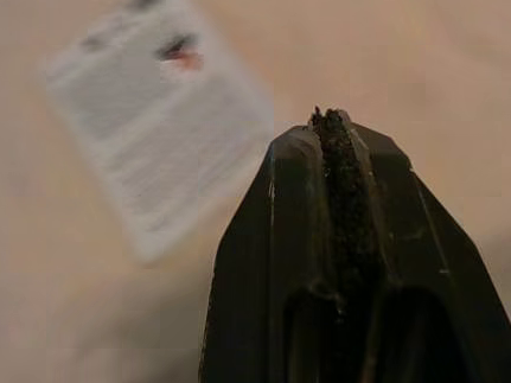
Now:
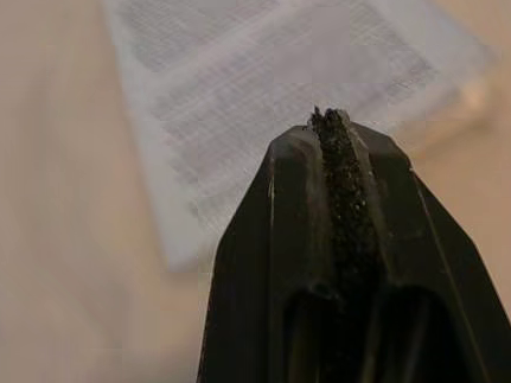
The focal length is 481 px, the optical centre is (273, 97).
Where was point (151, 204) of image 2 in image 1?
[122, 227]
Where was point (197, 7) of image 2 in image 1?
[121, 89]
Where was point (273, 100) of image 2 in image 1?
[183, 154]
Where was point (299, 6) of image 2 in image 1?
[190, 87]
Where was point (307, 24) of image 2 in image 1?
[197, 100]
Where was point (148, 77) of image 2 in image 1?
[99, 144]
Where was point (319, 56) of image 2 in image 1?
[207, 123]
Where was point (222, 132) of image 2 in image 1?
[156, 178]
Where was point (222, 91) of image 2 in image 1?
[151, 151]
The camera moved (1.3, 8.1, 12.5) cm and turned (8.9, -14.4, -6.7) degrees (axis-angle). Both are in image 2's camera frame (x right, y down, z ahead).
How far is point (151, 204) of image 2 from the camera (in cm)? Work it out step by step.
Match in image 1: (122, 227)
Lens distortion: small
Corrected for the turn = (122, 227) rotated by (-8.9, 14.4, 6.7) degrees = (225, 291)
Disparity in y = 291 - 204 = 87 px
Pixels from centre = 291 - 97 = 194 px
Depth = (focal length * move down - pixels from centre * move ahead) / disparity = (481 * 8.1 - 194 * 12.5) / 87 = (3896.1 - 2425) / 87 = 1471.1 / 87 = 16.9 cm
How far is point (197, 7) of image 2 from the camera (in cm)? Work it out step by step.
Match in image 1: (121, 89)
Lens distortion: small
Corrected for the turn = (121, 89) rotated by (-8.9, 14.4, 6.7) degrees = (244, 153)
Disparity in y = 153 - 7 = 146 px
Pixels from centre = 153 - 97 = 56 px
Depth = (focal length * move down - pixels from centre * move ahead) / disparity = (481 * 8.1 - 56 * 12.5) / 146 = (3896.1 - 700) / 146 = 3196.1 / 146 = 21.9 cm
